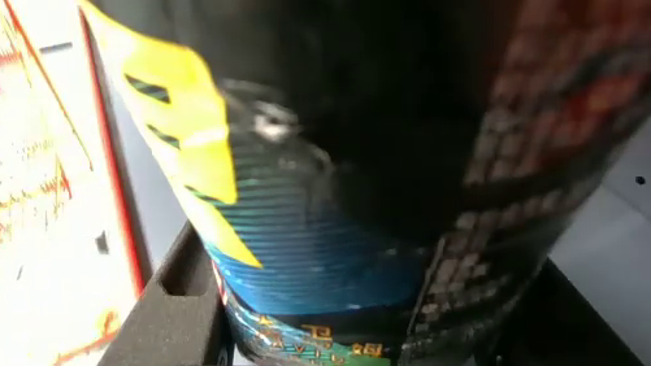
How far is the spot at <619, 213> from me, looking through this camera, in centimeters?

The range from the camera to the spot at <619, 213> is 27.5 cm.

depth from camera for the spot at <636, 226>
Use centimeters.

The estimated depth of the spot at <636, 226> from the camera is 26.8 cm.

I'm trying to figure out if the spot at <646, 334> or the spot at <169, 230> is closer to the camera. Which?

Checking the spot at <646, 334> against the spot at <169, 230>, the one with less depth is the spot at <646, 334>.

